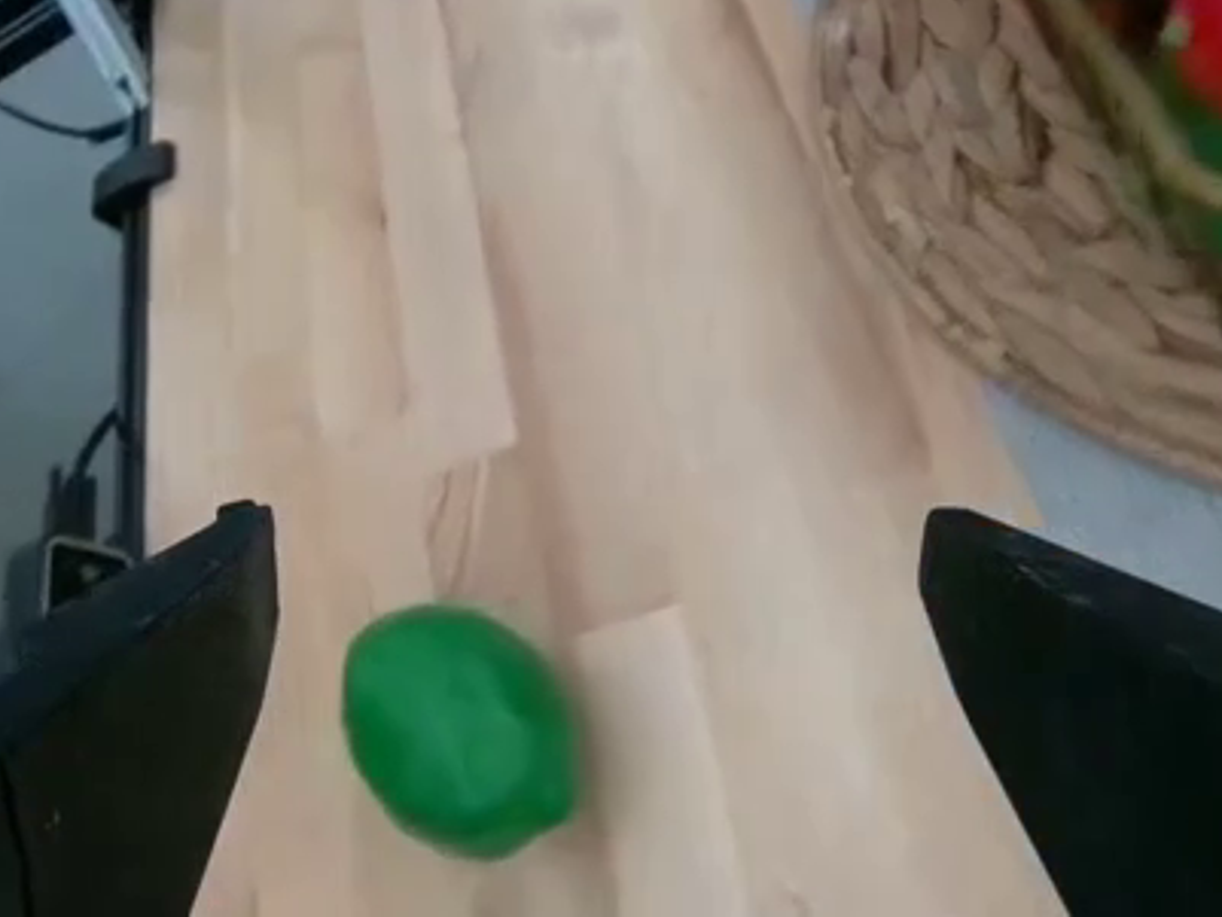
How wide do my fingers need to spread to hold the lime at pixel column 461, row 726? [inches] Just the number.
2.6
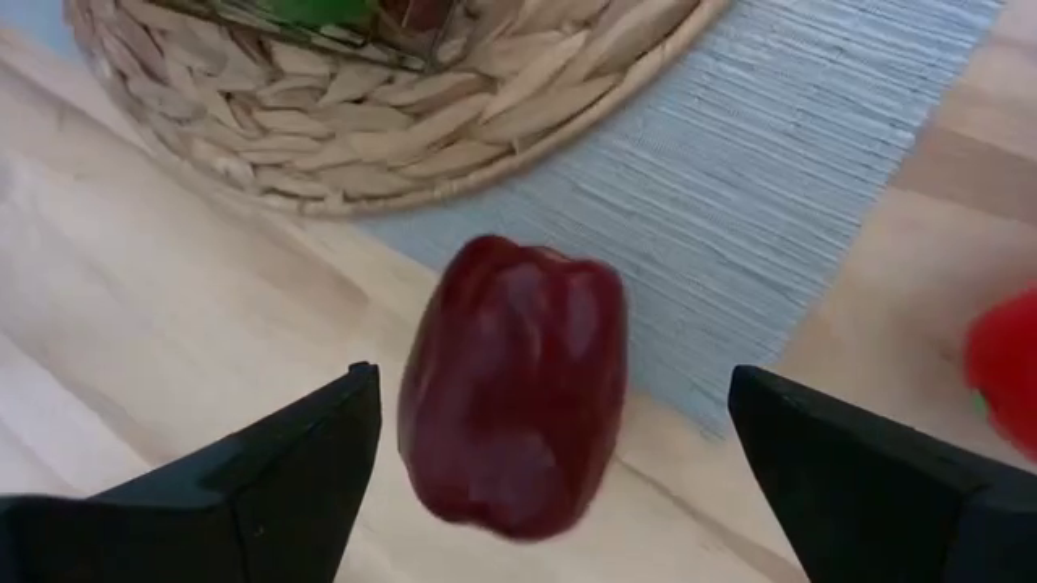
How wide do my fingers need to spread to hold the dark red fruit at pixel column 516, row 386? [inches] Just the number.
2.4
